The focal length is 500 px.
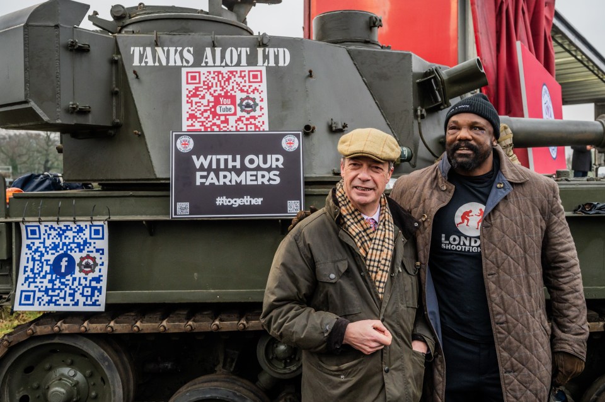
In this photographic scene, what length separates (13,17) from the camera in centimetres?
362

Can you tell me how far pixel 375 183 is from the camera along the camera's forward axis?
2.26 metres

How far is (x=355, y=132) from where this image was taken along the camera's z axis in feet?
7.54

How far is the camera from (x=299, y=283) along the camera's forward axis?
2.17 metres

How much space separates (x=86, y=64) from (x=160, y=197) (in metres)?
1.18

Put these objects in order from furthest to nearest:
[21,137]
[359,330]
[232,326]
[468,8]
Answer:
[21,137]
[468,8]
[232,326]
[359,330]

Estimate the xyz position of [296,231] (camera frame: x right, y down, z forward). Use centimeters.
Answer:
(-3, 14, 227)

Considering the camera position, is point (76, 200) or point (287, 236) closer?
point (287, 236)

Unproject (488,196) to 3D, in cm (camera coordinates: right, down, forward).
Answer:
(91, -2, 247)

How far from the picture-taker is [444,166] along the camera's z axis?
257 cm

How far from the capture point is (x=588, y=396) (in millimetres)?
3922

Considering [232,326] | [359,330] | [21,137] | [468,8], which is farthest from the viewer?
[21,137]

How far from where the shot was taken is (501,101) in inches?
436

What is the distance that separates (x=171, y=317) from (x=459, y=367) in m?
2.09

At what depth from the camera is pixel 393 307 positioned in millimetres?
2227

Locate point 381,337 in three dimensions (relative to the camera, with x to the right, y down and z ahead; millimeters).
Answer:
(323, 558, 2062)

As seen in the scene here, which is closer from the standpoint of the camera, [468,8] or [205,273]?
[205,273]

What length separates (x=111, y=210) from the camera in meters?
3.62

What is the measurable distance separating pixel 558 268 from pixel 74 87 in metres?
3.39

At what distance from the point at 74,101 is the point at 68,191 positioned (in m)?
0.67

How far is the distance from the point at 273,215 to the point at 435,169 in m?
1.30

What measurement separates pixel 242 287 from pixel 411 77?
2.35 meters
